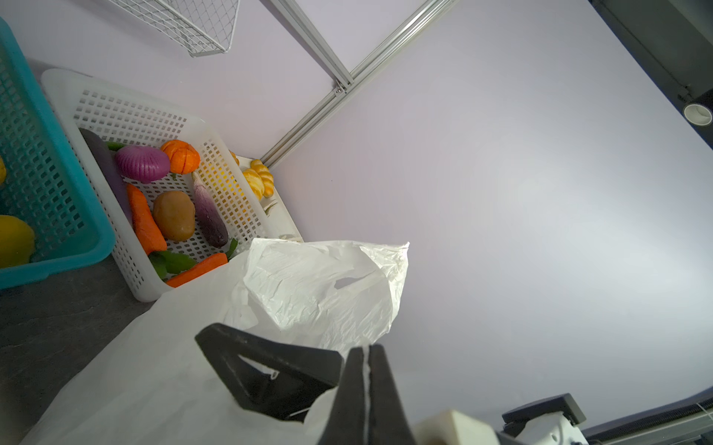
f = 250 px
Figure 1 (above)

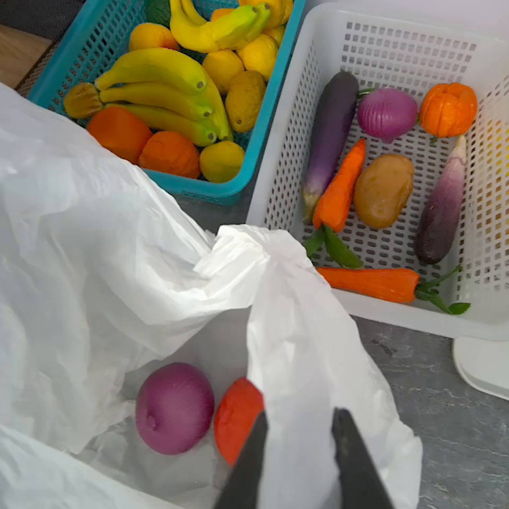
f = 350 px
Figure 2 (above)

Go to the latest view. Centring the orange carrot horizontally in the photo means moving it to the left.
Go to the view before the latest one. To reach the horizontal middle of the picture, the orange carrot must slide right.
